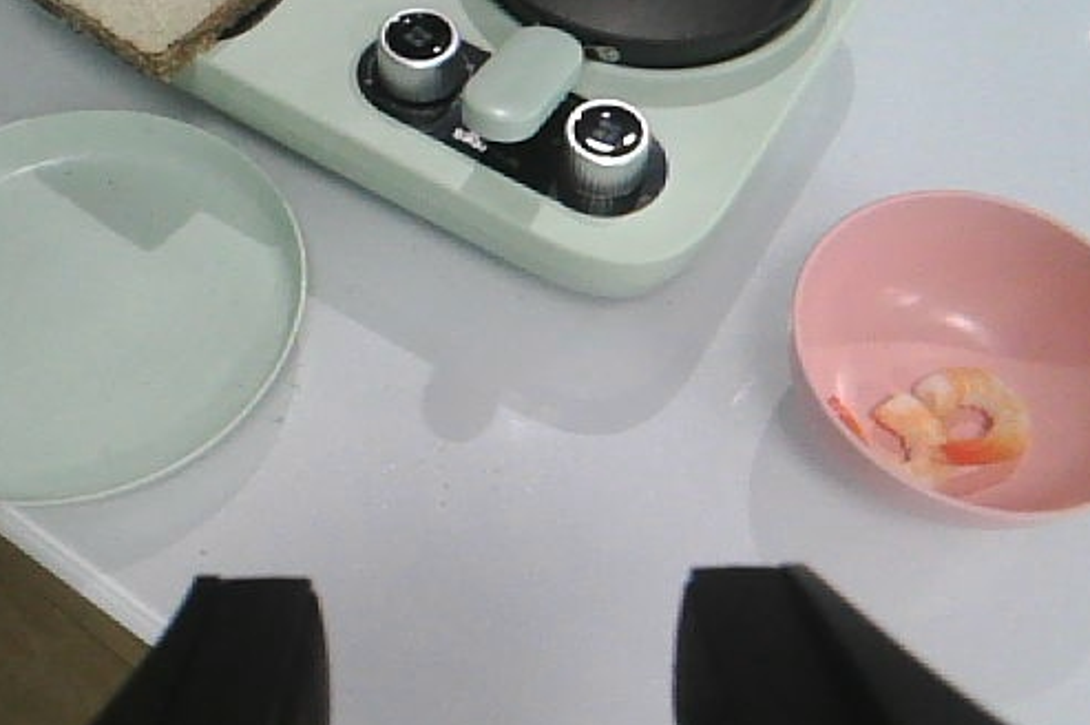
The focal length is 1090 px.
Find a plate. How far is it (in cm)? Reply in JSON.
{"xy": [67, 306], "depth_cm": 44.5}
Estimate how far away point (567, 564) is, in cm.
40.5
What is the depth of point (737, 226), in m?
0.482
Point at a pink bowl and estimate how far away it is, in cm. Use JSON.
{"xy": [925, 284], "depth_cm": 43.7}
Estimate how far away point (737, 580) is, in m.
0.108
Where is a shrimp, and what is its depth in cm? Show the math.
Location: (956, 390)
Edges: (954, 367), (997, 460)
Span in pixels = sqrt((997 - 954)^2 + (460 - 367)^2) = 102 px
Actual span: about 4.1 cm
Distance from the camera = focal length * actual span / span in pixels = 1090 * 4.1 / 102 = 43.8 cm
